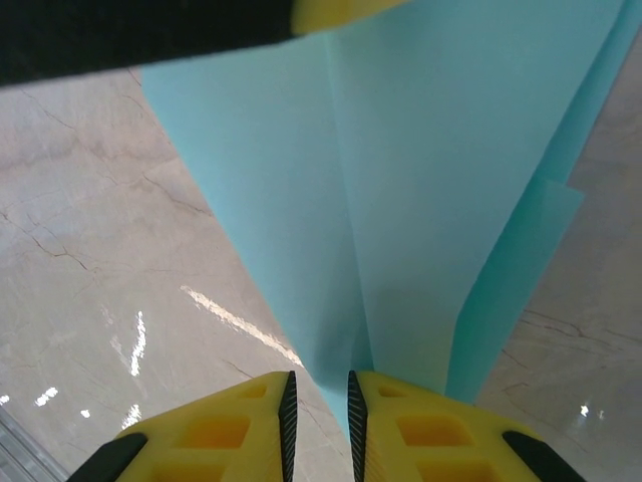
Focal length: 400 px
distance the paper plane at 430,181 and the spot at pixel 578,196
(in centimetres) 2.4
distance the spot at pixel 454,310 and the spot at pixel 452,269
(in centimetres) 0.9
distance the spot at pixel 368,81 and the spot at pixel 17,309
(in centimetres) 19.8
